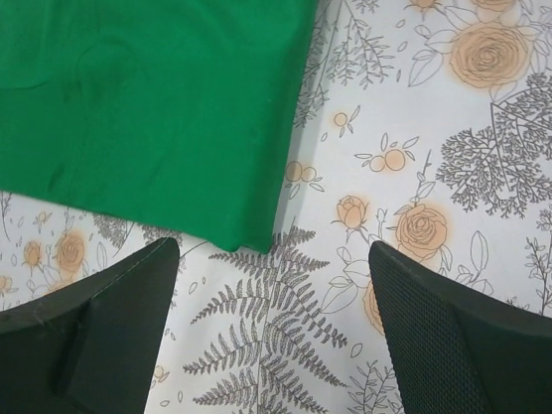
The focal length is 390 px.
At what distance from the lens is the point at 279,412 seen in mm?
222

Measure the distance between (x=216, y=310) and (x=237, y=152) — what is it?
0.326 ft

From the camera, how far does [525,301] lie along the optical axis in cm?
19.2

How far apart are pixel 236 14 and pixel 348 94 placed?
0.091 m

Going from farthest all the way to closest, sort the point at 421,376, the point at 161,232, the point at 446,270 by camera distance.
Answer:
the point at 161,232 > the point at 446,270 > the point at 421,376

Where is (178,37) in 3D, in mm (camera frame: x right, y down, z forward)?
(-67, -117, 265)

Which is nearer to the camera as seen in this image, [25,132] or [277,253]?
[277,253]

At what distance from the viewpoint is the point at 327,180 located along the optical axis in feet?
0.771

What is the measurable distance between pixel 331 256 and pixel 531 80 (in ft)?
0.475

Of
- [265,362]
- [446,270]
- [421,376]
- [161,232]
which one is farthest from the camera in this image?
[161,232]

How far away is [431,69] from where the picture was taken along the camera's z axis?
22.5 cm

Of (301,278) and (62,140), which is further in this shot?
(62,140)

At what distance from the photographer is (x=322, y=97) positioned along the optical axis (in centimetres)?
24.5

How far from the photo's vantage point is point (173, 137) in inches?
10.49

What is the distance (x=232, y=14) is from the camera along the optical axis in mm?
252

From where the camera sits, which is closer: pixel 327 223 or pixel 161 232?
pixel 327 223

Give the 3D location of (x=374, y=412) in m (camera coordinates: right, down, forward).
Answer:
(0.052, 0.109, 0.206)

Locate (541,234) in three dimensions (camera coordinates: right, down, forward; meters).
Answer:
(0.133, 0.014, 0.194)

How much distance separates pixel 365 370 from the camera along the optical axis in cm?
21.1

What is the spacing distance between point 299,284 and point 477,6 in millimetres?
192

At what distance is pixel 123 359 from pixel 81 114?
25.1cm

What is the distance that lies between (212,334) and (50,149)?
197mm

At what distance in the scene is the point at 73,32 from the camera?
307 millimetres
